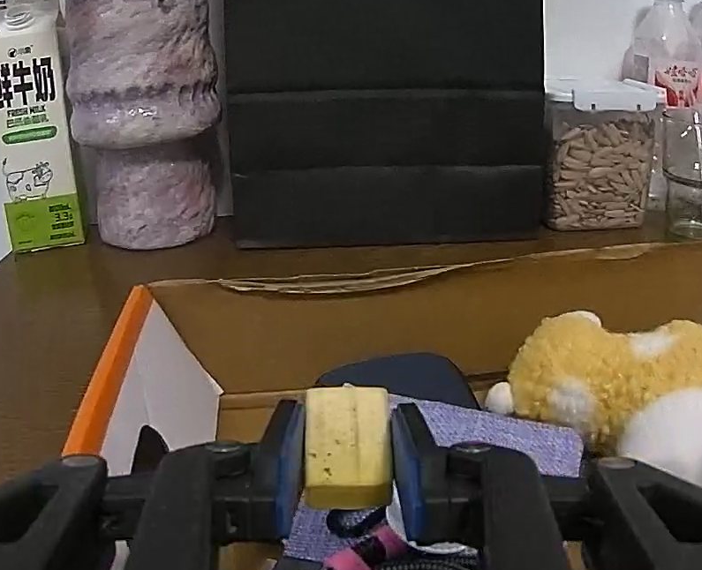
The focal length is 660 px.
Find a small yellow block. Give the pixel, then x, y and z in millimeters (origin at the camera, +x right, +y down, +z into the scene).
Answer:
(345, 445), at (-1, 34, 136)

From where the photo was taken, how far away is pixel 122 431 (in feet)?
0.714

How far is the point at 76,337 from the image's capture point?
0.415 meters

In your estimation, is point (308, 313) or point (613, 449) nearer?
point (613, 449)

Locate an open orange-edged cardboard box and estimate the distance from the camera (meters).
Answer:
(109,371), 0.230 meters

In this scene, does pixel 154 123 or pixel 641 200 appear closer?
pixel 154 123

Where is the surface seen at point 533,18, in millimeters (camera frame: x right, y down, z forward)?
(147, -212, 483)

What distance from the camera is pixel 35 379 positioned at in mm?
364

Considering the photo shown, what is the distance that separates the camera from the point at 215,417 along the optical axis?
0.309 m

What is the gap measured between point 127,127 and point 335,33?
0.603 ft

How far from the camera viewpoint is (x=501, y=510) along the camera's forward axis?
85 millimetres

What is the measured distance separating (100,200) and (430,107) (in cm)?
30.3

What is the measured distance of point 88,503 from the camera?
8.6 cm

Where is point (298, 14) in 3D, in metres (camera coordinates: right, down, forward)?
(-0.041, -0.214, 0.490)

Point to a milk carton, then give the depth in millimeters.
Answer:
[32, 124], 530 millimeters

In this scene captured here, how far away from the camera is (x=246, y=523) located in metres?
0.095

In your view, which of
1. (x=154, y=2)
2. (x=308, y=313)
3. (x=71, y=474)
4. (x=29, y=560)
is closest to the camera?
(x=29, y=560)

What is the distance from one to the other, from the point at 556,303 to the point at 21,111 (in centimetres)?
47.4

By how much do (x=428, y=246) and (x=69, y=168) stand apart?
1.076 feet

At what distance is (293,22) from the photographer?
49.2 centimetres

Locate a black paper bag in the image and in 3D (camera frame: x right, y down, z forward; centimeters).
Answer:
(381, 43), at (2.4, -19.1, 49.8)
